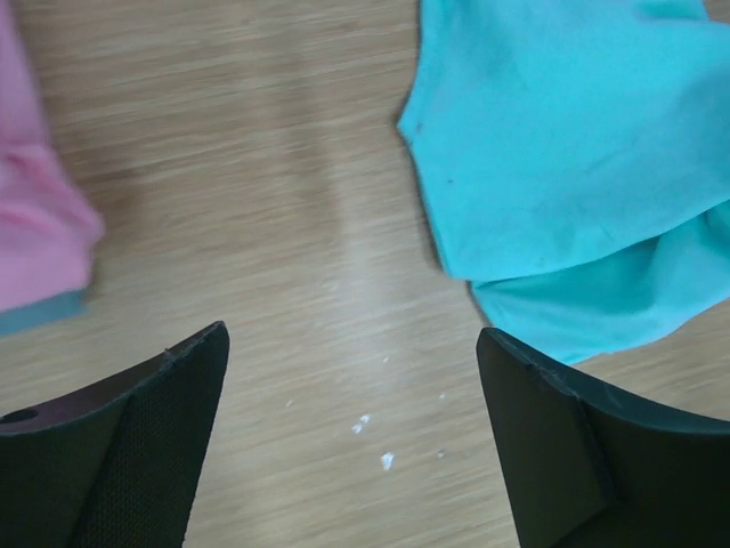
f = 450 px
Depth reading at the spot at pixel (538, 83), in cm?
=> about 31.4 cm
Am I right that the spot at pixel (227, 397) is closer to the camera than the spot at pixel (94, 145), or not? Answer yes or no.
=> no
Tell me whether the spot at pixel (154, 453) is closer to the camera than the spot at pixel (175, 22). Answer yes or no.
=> yes
